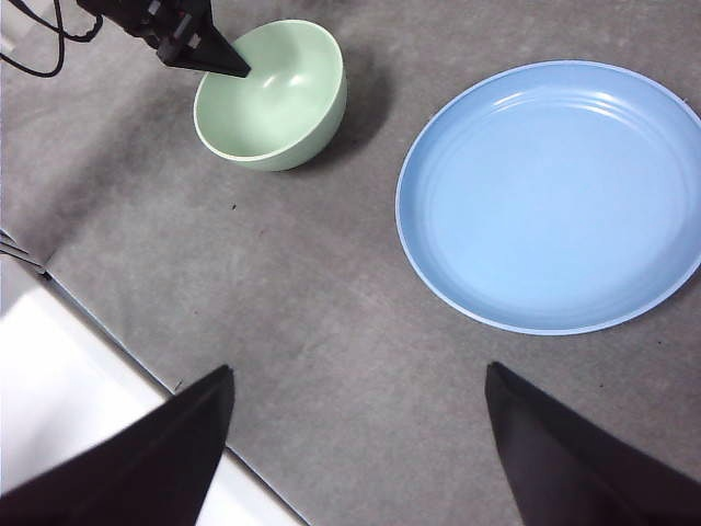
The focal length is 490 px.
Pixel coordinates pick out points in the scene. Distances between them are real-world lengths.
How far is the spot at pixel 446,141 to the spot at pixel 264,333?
206mm
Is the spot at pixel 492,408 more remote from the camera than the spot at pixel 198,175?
nope
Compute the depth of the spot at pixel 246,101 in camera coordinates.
462mm
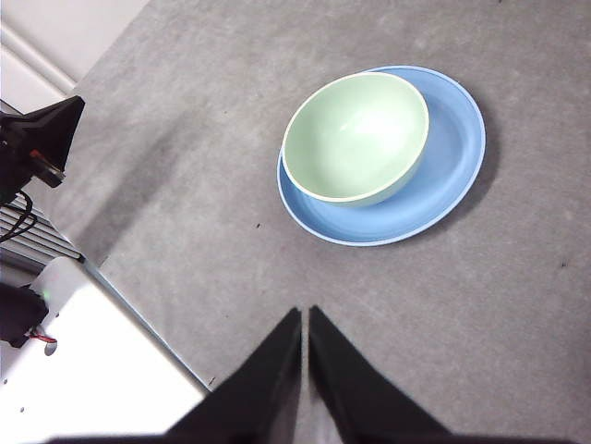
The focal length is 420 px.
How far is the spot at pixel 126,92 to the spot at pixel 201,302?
396mm
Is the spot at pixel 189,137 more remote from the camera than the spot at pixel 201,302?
yep
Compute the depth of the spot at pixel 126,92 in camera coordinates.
652mm
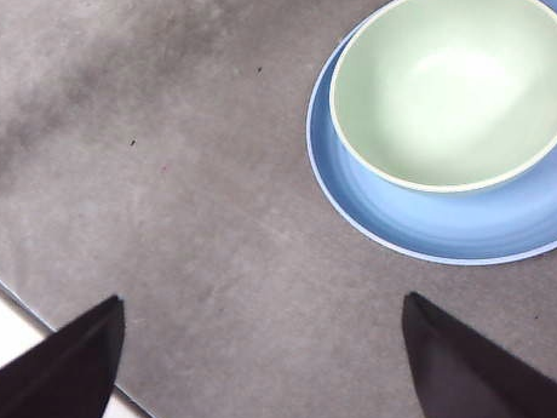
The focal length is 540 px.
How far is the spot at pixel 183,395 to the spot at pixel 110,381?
266mm
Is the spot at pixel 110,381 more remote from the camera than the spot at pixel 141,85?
nope
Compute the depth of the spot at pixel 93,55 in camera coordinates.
508mm
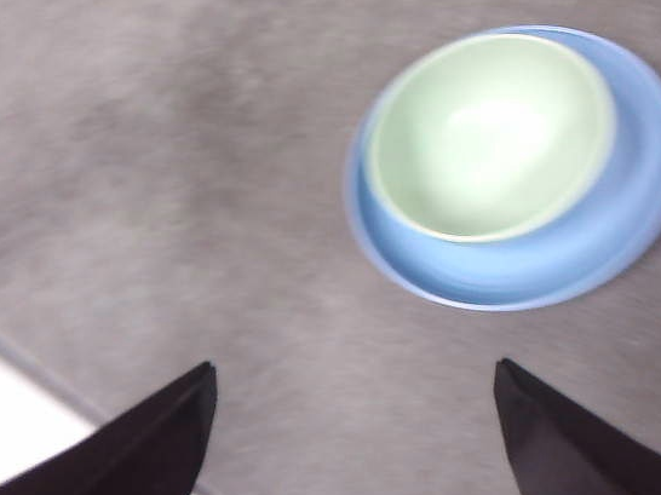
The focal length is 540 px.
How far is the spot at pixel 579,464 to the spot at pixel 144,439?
69mm
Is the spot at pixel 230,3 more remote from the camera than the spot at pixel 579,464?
yep
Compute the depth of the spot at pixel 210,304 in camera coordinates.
417mm
